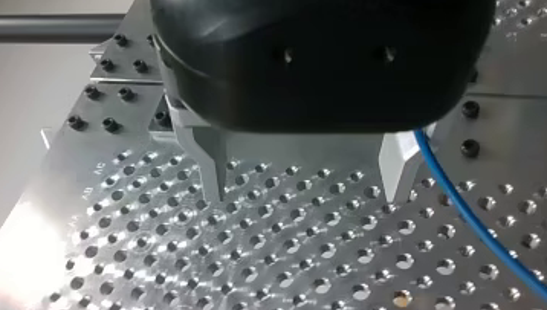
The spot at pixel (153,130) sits 325 mm from the camera.
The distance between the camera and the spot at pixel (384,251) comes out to 245 mm.
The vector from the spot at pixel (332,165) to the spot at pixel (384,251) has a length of 63 mm.
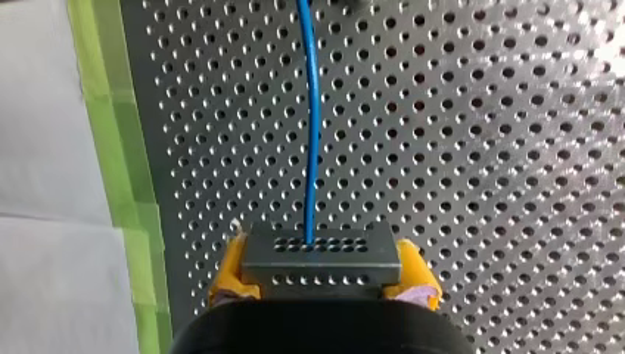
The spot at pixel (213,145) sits 377 mm from the camera.
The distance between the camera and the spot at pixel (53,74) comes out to 390 mm.
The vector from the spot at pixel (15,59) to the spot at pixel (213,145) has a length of 197 mm.
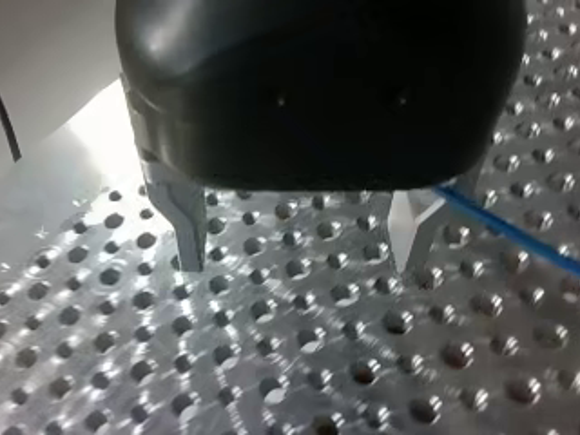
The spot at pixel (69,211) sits 234 mm from the camera.
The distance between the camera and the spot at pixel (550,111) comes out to 231 mm.
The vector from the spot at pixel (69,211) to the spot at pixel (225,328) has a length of 96 mm.
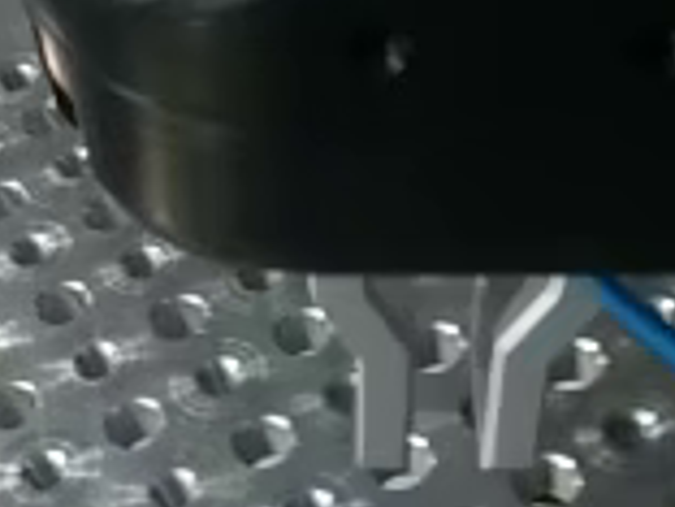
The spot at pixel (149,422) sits 190 mm from the camera.
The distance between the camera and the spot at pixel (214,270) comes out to 207 mm.
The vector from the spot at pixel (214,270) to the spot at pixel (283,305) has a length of 14 mm.
